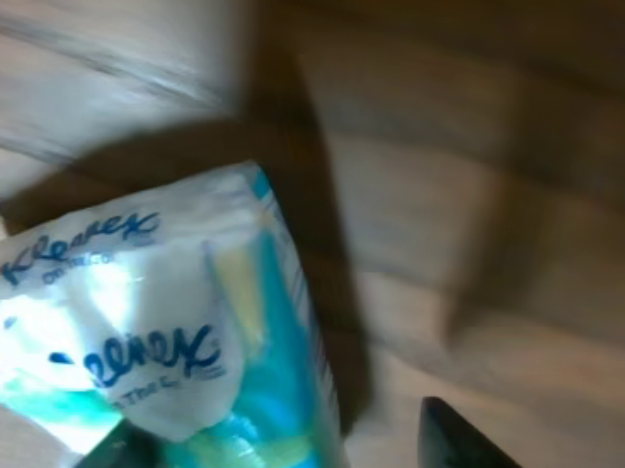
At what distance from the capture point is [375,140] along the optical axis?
86mm

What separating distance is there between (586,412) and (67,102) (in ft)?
0.380

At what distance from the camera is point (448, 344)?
4.25 inches

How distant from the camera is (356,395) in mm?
116

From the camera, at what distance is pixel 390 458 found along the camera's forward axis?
12.7 cm

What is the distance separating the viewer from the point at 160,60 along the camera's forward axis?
0.079 metres

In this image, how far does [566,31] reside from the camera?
77 mm

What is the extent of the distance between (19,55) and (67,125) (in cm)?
1.2

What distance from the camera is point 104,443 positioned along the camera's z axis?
0.077 meters

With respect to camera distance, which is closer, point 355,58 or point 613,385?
point 355,58

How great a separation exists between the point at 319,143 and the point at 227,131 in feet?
0.047

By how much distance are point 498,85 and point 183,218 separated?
4.8 cm

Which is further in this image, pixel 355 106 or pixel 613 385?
pixel 613 385

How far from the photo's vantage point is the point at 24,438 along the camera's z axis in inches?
5.00

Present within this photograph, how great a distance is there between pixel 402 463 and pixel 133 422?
74 millimetres

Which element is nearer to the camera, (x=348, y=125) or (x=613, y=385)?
(x=348, y=125)

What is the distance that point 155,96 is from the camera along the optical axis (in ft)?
0.269

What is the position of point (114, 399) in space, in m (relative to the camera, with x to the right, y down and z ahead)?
(-0.028, 0.023, 0.075)

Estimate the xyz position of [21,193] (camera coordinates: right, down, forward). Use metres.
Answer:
(-0.050, -0.007, 0.091)

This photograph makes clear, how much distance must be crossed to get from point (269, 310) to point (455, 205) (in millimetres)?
36

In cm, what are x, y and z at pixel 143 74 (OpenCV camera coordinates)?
(-2.5, -2.3, 8.0)
